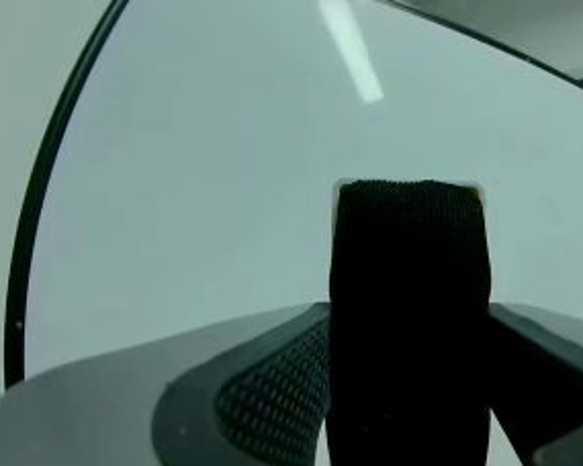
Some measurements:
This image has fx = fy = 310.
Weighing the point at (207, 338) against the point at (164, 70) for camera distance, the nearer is the point at (207, 338).
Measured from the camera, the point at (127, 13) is 284 millimeters away.
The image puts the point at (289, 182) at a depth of 288 millimeters.
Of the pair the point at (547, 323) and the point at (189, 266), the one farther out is the point at (189, 266).
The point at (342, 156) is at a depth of 300 millimeters.
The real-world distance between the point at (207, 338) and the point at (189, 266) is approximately 199 millimeters.
